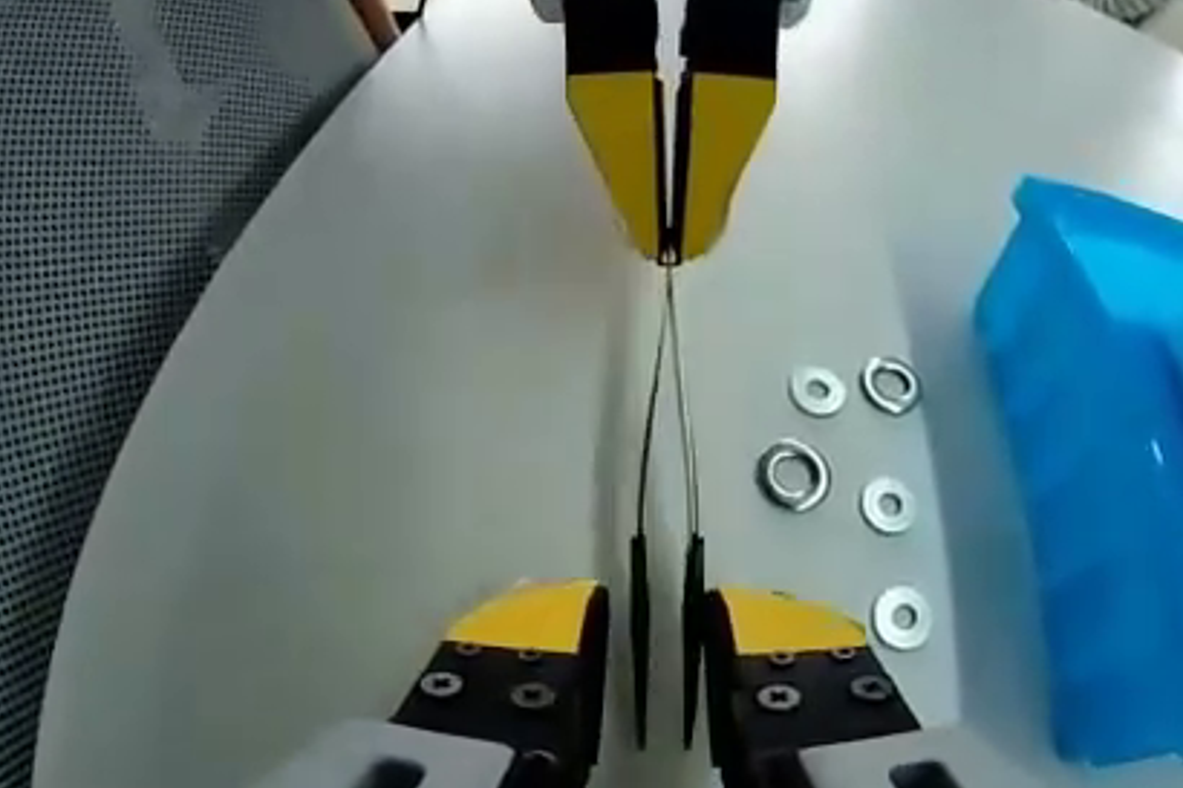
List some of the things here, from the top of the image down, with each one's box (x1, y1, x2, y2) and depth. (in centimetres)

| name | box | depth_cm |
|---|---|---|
| metal washer | [860, 355, 920, 416] | 16.5 |
| metal washer | [788, 367, 848, 419] | 16.7 |
| metal washer | [756, 439, 831, 514] | 14.9 |
| metal washer | [860, 476, 915, 537] | 14.5 |
| metal washer | [871, 586, 932, 652] | 12.7 |

